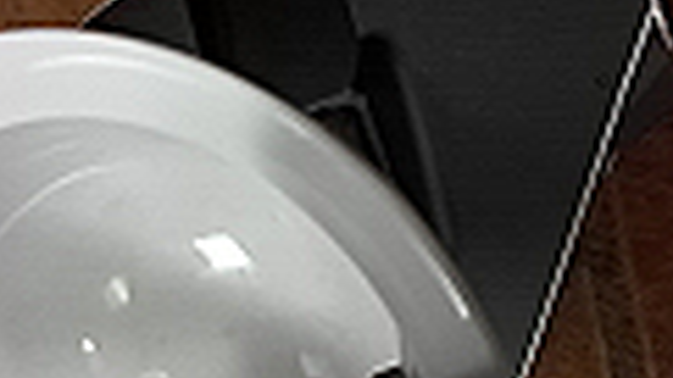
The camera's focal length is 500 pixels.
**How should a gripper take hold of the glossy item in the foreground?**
Grasp it gently by the rim.

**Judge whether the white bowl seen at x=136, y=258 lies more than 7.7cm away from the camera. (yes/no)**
Yes.

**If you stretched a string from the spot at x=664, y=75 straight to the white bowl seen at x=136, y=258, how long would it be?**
37.9cm.

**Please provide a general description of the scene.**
A glossy white bowl, only partly in view, occupies the left side of the image and shows several bright reflections. Behind it are dark objects and a dark grey surface bordered by a thin light line. Reddish-brown areas are visible at the right and in the upper left corner.

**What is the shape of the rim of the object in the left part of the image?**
Smoothly curved, apparently round.

